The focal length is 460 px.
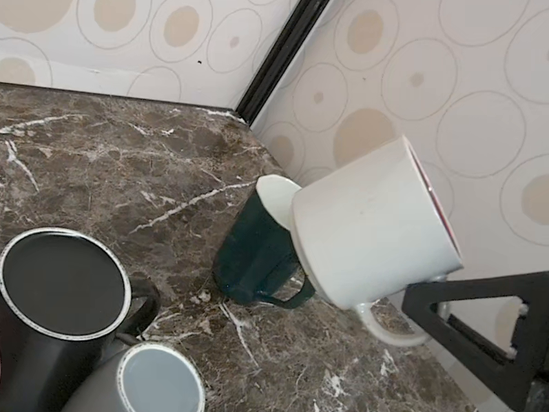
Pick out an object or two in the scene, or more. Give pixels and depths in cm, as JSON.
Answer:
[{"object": "dark green mug", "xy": [255, 250], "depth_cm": 43.2}]

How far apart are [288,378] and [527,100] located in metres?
0.437

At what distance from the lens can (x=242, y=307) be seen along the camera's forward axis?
48.2 centimetres

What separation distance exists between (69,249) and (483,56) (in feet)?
1.909

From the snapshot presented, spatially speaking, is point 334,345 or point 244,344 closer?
point 244,344

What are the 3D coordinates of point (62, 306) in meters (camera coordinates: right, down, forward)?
(-0.119, 0.053, 0.240)

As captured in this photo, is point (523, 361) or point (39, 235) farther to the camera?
point (39, 235)

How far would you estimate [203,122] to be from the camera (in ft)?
2.352

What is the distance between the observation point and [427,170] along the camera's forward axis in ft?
2.319

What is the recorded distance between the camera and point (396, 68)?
72.8 centimetres

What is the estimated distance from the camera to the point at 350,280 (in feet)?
0.945

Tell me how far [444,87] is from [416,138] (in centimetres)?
7.1

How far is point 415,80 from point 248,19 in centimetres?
26.2

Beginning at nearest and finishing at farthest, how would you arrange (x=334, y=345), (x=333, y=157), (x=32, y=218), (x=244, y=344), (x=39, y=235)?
(x=39, y=235)
(x=32, y=218)
(x=244, y=344)
(x=334, y=345)
(x=333, y=157)

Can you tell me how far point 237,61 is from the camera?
0.791 meters

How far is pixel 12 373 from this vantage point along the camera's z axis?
23.8cm

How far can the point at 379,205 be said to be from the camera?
0.912 feet

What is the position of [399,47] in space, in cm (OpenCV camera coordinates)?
(17.0, -20.9, 72.3)
